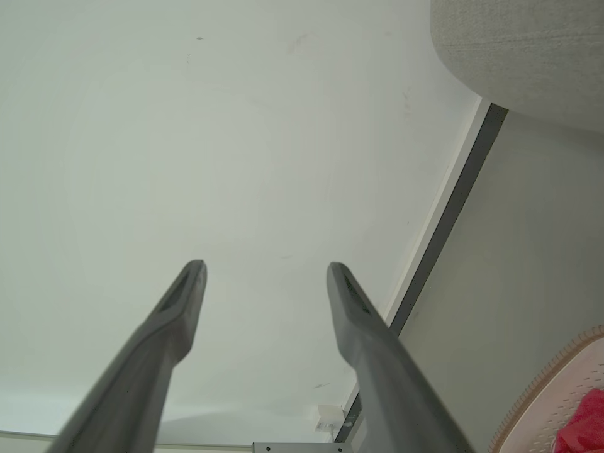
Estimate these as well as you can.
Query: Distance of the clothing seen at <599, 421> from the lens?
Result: Around 33.6 cm.
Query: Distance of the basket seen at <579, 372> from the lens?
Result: Around 34.6 cm.
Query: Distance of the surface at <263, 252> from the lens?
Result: Around 71.2 cm.
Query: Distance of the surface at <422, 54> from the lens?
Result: Around 57.6 cm.
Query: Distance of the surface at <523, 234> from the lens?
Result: Around 58.0 cm.
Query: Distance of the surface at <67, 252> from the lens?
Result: Around 63.7 cm.
